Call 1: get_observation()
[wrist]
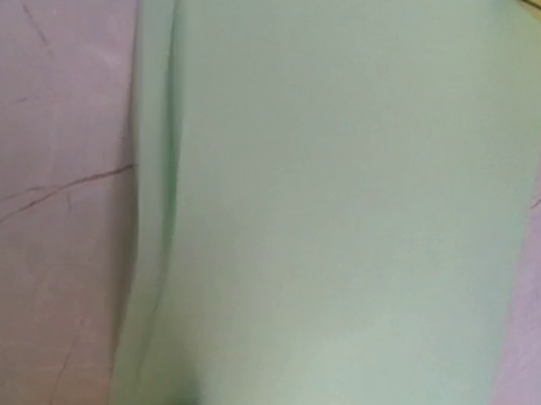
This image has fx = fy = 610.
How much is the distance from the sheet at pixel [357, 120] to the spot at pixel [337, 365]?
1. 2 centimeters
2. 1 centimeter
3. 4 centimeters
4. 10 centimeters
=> 3
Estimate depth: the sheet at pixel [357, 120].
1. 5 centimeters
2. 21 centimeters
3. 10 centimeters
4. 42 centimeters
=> 3
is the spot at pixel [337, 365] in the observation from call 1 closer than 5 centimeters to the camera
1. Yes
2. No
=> 2
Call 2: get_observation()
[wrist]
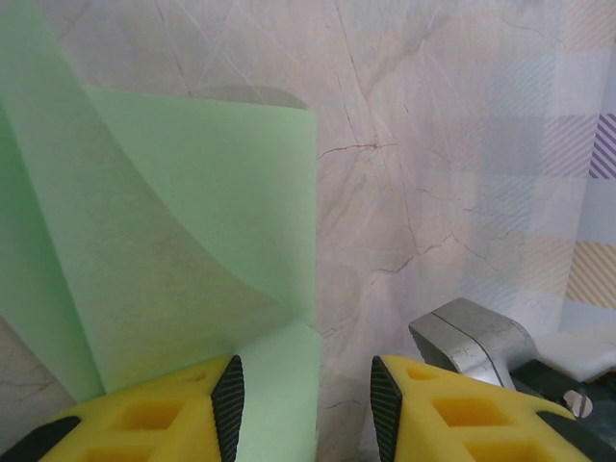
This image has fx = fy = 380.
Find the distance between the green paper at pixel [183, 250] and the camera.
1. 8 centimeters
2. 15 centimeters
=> 1
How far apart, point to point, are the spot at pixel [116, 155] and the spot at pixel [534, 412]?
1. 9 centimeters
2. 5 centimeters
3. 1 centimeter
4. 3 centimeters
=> 1
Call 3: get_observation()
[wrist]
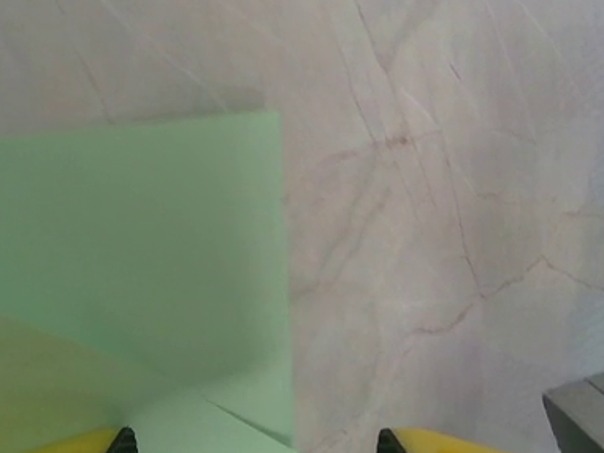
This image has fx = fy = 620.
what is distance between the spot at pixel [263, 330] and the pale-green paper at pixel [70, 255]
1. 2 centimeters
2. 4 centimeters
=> 2
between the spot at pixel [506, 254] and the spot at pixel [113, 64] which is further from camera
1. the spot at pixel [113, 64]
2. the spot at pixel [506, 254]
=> 2
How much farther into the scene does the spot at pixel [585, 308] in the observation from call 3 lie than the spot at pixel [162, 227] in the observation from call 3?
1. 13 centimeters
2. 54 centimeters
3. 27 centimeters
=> 1
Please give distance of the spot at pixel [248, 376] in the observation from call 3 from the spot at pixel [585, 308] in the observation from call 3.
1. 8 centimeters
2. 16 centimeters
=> 2
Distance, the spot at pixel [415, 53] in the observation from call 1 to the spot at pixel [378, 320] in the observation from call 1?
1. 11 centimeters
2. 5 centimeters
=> 2
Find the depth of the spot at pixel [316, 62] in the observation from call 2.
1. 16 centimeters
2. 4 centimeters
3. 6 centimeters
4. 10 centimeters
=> 4
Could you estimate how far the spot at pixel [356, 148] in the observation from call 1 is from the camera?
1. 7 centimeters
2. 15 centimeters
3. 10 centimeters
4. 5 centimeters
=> 3
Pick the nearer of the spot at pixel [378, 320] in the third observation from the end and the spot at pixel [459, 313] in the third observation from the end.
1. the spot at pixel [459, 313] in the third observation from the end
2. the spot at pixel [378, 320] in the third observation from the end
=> 2
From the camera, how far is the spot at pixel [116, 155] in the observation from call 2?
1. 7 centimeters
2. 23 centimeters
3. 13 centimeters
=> 1
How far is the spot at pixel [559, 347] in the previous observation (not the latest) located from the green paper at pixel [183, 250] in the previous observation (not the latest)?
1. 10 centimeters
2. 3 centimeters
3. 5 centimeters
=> 1
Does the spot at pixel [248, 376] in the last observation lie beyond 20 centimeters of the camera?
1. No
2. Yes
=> 1
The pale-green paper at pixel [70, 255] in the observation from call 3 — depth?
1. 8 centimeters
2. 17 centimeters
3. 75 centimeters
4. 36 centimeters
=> 1
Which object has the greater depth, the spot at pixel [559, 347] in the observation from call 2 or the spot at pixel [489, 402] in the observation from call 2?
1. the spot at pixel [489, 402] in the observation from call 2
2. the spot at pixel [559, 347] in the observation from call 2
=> 2
